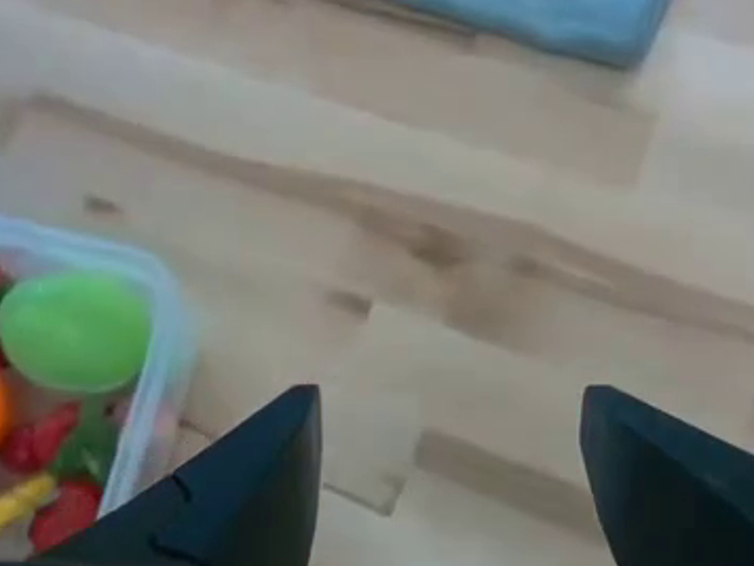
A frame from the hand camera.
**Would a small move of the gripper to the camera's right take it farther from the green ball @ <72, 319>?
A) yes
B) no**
A

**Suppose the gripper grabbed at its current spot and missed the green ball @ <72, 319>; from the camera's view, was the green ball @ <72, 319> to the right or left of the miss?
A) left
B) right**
A

